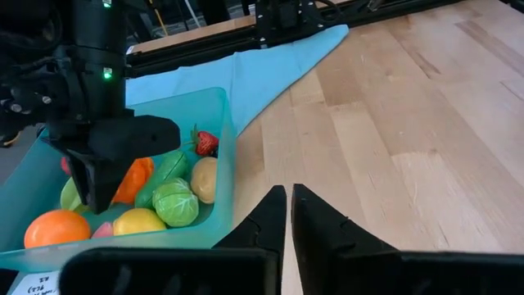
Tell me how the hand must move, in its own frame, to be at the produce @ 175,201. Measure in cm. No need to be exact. left 10; down 8; forward 13
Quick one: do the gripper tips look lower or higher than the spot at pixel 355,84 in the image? lower
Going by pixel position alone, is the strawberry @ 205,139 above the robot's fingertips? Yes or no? yes
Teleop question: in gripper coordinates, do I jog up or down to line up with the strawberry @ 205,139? down
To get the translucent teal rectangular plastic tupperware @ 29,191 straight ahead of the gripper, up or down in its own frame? down
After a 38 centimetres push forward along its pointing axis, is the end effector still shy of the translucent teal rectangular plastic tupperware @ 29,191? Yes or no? no
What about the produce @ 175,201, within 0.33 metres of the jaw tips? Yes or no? yes
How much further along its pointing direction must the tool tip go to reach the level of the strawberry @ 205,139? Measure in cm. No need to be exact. 22
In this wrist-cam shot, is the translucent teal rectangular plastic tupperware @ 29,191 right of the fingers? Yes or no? no
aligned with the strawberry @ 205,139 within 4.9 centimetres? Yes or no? no
